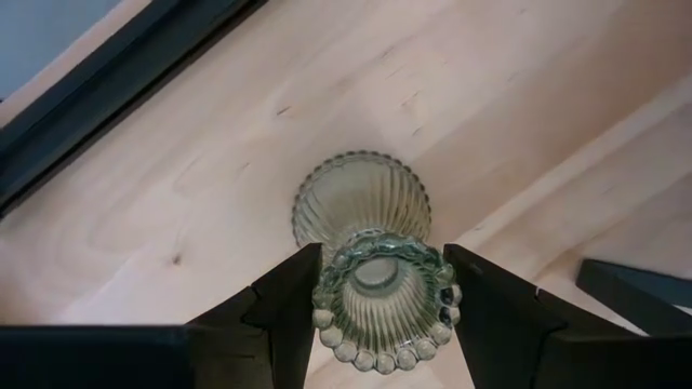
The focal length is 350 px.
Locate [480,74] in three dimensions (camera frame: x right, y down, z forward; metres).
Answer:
(0.061, -0.058, 0.162)

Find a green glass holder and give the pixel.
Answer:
[372, 269]

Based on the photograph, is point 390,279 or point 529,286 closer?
point 529,286

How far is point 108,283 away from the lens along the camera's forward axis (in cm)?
17.6

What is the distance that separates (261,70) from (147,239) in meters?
0.100

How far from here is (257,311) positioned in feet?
0.208

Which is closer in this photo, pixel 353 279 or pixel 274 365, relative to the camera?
pixel 274 365

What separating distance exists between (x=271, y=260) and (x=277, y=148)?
0.057 meters

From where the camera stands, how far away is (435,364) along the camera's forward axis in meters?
0.194

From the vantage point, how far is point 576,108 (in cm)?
16.7

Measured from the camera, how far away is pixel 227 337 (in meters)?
0.043

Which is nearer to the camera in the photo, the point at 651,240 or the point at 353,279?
the point at 353,279

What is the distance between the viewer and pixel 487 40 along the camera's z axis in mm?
159

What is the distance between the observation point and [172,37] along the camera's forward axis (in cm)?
13.9

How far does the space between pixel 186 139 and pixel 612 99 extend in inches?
8.04

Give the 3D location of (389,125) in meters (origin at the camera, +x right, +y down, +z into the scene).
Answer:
(0.019, -0.034, 0.165)

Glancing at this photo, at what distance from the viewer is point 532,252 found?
7.17 inches

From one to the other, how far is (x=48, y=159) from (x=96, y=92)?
0.119 feet
